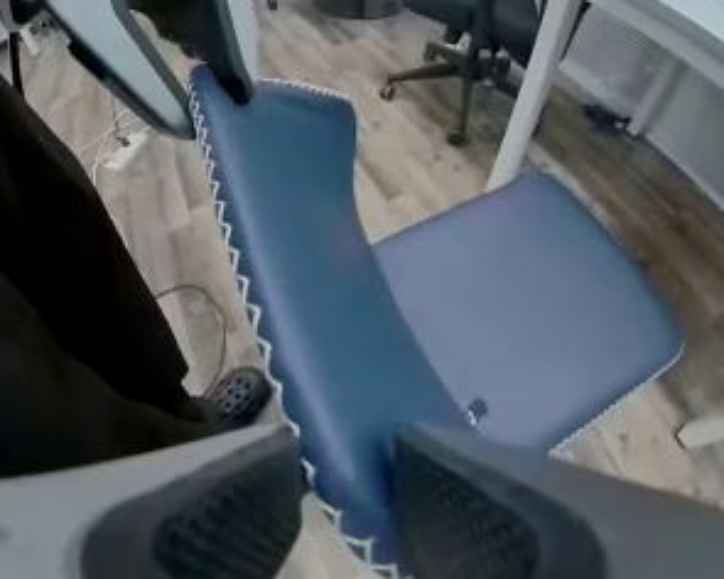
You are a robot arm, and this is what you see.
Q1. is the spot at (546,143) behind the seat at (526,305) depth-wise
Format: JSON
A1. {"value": true}

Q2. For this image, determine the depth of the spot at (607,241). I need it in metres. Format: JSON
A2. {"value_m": 0.575}

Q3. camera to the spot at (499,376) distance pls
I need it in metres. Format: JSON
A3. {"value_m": 0.482}

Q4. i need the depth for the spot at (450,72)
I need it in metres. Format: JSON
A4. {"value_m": 1.343}

